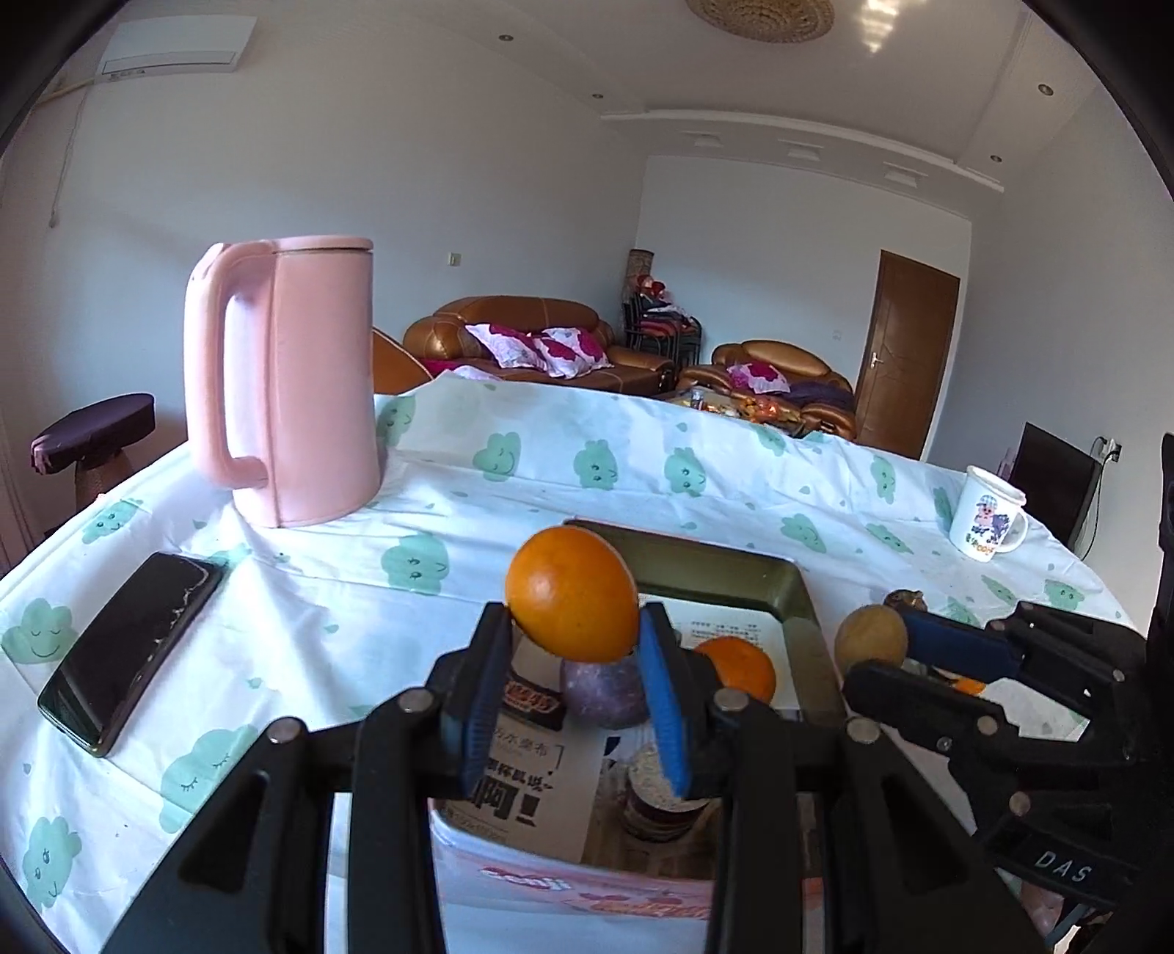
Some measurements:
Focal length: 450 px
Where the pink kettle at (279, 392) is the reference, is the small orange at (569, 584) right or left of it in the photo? right
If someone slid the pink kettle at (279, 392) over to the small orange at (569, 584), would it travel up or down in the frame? down
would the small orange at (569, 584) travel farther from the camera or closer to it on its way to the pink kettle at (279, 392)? farther
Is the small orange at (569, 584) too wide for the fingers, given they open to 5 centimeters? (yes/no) No
